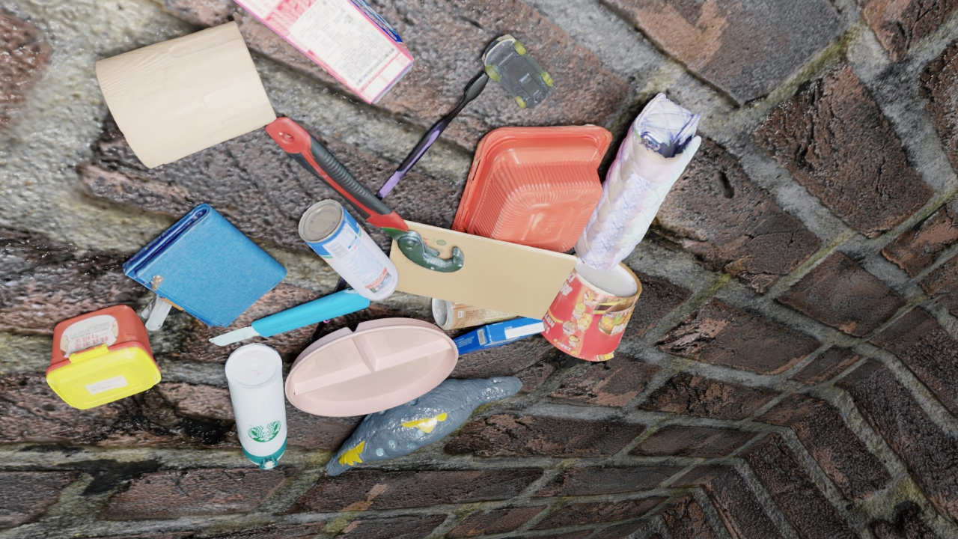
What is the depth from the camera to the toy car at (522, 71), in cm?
66.5
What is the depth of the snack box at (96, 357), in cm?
70.2
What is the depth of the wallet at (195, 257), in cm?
70.3
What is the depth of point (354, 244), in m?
0.727
